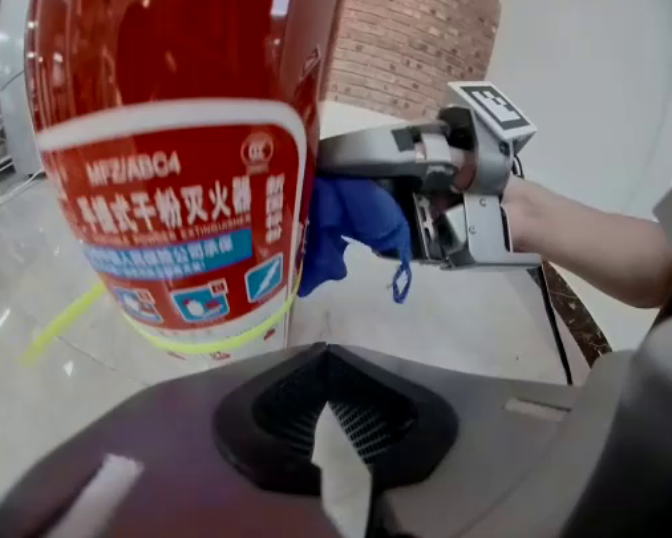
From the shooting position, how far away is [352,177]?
13.4 cm

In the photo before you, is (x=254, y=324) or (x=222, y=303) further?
(x=254, y=324)

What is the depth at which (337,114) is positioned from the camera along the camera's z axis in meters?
0.93

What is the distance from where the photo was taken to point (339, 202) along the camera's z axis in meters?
0.14

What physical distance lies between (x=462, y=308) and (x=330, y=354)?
18.21 inches

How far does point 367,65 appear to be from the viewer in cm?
75.5

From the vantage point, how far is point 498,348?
39.4 cm

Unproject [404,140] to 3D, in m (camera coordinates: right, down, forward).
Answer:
(0.046, -0.083, 0.112)

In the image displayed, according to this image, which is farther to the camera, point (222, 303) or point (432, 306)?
point (432, 306)

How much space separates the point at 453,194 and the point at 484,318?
0.45 m

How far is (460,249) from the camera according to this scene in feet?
0.41

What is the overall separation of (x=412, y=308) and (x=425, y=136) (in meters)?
0.36

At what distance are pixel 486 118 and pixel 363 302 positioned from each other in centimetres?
34.6

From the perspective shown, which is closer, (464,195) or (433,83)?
(464,195)

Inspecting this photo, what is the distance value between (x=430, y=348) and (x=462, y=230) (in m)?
0.32

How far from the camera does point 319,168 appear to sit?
0.431ft

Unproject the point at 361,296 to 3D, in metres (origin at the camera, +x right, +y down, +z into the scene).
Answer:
(0.052, 0.057, 0.403)

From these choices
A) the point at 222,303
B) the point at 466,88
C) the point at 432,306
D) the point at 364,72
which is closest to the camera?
the point at 222,303

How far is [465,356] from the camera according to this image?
36.4cm

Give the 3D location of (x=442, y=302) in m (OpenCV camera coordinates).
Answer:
(0.251, 0.081, 0.445)

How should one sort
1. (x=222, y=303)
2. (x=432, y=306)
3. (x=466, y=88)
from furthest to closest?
(x=432, y=306) → (x=466, y=88) → (x=222, y=303)

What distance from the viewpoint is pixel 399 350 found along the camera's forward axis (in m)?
0.34

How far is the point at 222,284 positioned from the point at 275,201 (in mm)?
41
